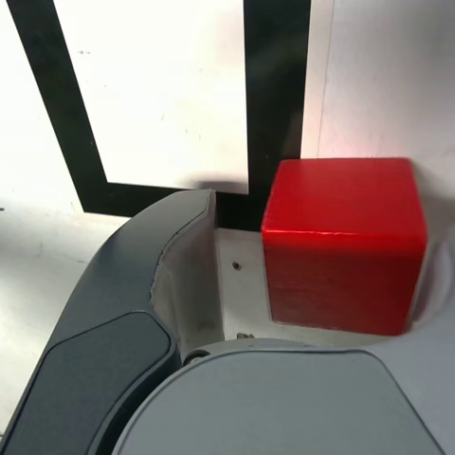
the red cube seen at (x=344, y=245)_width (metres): 0.04
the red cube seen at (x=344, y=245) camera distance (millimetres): 93
